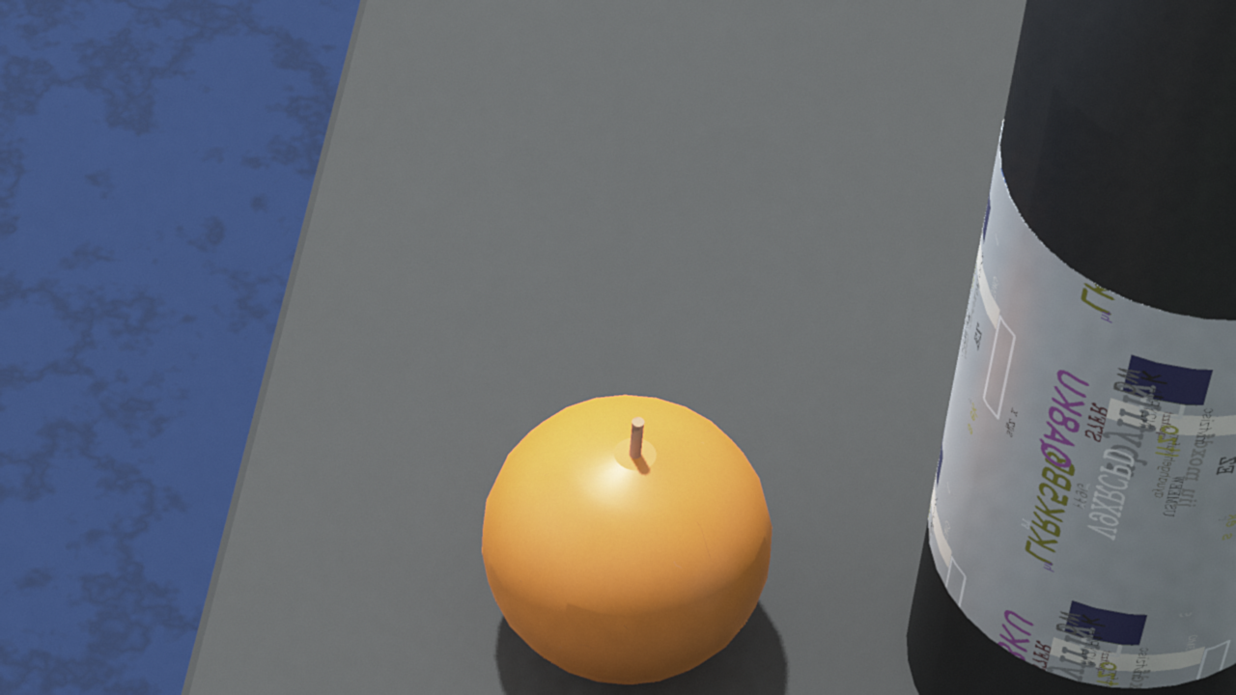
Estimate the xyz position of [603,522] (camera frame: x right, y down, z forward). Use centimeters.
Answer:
(-0.3, 3.5, 75.7)

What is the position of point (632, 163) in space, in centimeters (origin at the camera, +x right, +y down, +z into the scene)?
(0.3, -4.4, 89.7)

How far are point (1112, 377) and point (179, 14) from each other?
3.837ft

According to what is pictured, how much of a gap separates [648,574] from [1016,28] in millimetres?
237

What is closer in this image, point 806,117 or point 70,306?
point 806,117

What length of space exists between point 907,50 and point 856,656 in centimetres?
18.8

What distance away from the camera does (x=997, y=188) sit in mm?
695

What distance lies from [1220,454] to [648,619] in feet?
0.416

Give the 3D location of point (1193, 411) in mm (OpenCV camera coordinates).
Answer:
(105, 12, 688)

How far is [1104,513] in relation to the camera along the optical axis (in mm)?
714

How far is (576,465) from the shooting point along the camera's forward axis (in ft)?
2.506

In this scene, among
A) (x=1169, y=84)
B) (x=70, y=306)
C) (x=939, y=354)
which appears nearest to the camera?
(x=1169, y=84)

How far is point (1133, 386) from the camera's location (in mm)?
687

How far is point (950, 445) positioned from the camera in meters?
0.748

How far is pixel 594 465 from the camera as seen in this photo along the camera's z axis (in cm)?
76.3

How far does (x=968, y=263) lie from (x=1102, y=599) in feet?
0.540

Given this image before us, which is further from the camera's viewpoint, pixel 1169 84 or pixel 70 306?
pixel 70 306

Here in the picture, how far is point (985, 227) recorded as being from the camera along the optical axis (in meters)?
0.709

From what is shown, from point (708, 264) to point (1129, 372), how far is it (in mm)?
206

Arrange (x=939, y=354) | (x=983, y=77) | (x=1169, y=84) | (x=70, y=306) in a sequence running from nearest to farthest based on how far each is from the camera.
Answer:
(x=1169, y=84) → (x=939, y=354) → (x=983, y=77) → (x=70, y=306)

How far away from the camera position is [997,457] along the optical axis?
2.379ft

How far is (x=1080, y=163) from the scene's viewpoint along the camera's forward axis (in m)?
0.659

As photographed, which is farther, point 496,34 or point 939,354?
point 496,34
